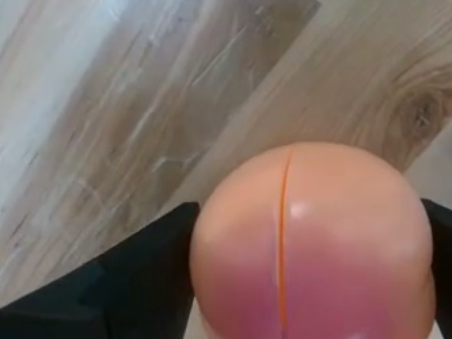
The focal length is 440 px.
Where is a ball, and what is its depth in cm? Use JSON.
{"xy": [314, 242], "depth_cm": 7.3}
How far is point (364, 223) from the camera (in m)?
0.074
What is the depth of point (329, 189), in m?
0.077
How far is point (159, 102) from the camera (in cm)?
10.9
